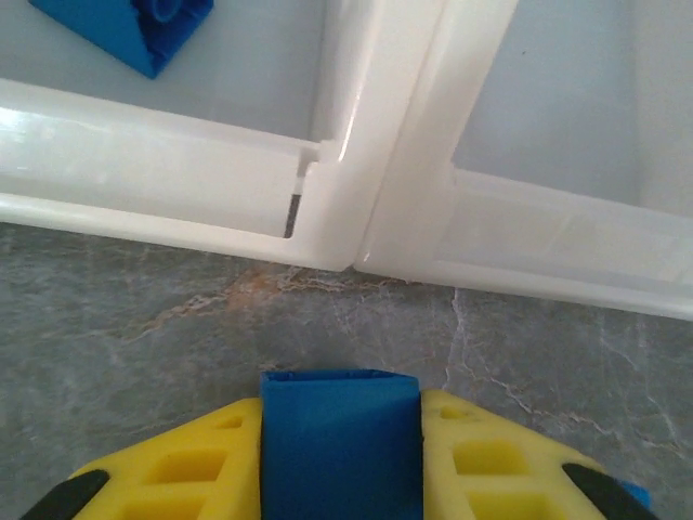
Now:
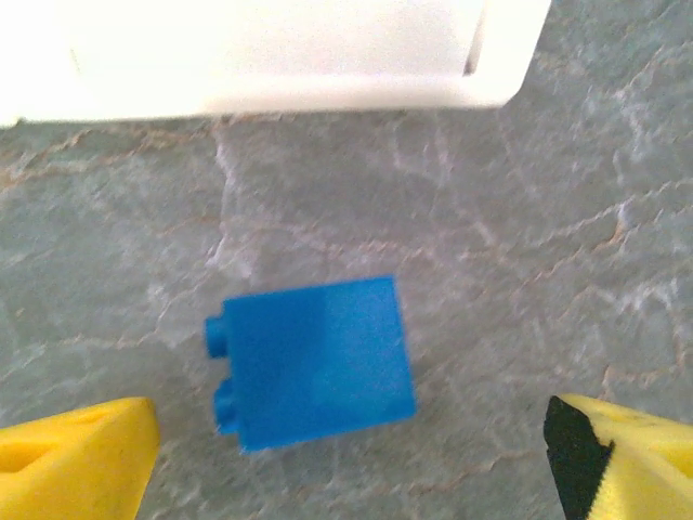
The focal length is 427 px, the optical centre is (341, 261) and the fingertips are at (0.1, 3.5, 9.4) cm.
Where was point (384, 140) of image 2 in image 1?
[594, 314]
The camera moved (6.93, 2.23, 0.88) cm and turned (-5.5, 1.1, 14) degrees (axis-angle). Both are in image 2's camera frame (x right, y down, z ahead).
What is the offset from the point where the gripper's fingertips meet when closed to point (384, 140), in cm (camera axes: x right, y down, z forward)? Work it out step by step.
In image 1: (594, 314)
Lens distortion: small
Corrected for the turn = (594, 314) rotated by (5.5, -1.1, -14) degrees = (583, 212)
Parallax in x = 583 - 384 = 199 px
Pixels from centre = 583 - 341 = 242 px
Depth = (focal length × move right - pixels from centre × move ahead) / parallax = (427 × 6.93 - 242 × 0.88) / 199 = (2959.11 - 212.96) / 199 = 2746.15 / 199 = 13.8 cm
Right of the camera = (x - centre x) × depth / focal length = (384 - 341) × 13.8 / 427 = 1.4 cm
Down from the camera = (y - centre y) × depth / focal length = (140 - 261) × 13.8 / 427 = -3.9 cm
Offset = (right, down, depth) - fingertips = (1.4, -3.9, 13.8) - (0.1, 3.5, 9.4) = (1.3, -7.4, 4.4) cm
Would closing now pinch that exact spot? no
